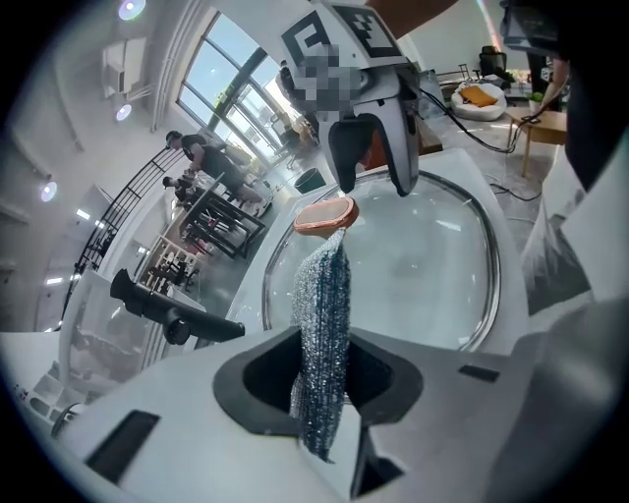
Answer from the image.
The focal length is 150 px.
The distance from the knob at (325,215) to the lid at (432,264) is 10.6 cm.
The depth of the lid at (432,264) is 11.2 cm.
Between the knob at (325,215) and the point at (281,346), the object deeper in the scene is the knob at (325,215).
The camera sees the point at (292,146) at a depth of 279.8 cm.
Depth-wise, of the point at (295,156) and the point at (375,300), the nearer is the point at (375,300).
